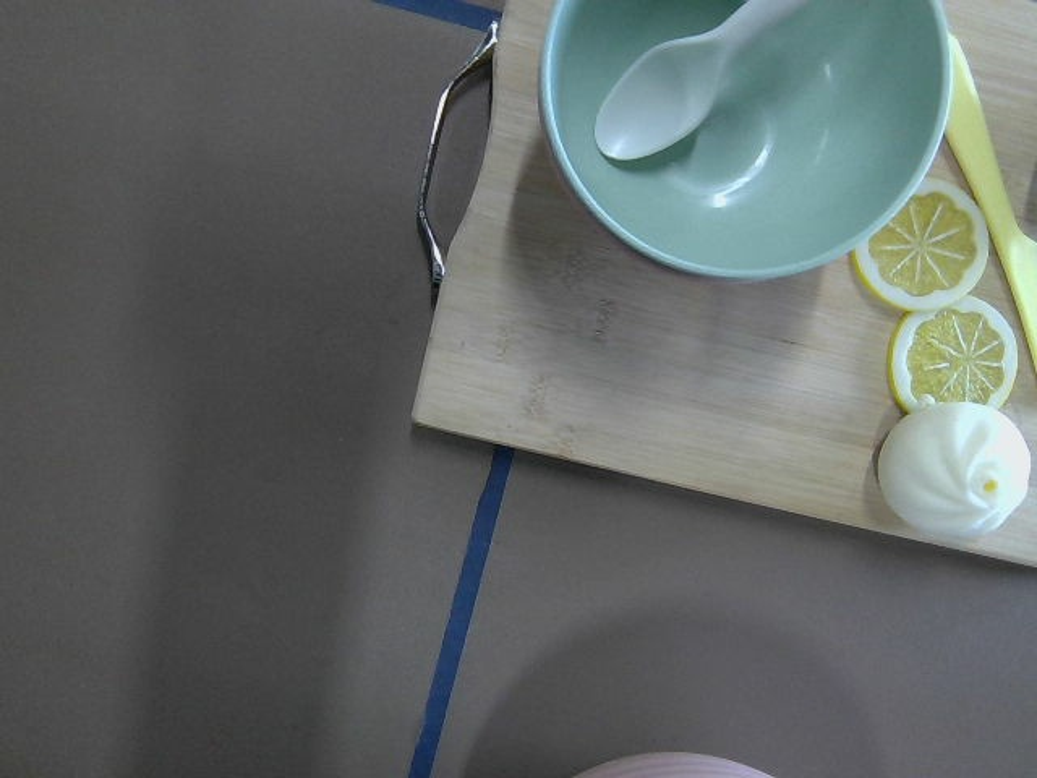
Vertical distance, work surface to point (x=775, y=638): 0 cm
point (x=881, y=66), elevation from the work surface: 6 cm
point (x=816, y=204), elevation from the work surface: 5 cm
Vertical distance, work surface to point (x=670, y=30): 4 cm
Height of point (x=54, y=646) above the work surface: 0 cm
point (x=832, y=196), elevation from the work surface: 5 cm
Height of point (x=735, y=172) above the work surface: 3 cm
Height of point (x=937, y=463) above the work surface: 3 cm
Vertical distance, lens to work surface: 33 cm
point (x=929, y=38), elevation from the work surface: 7 cm
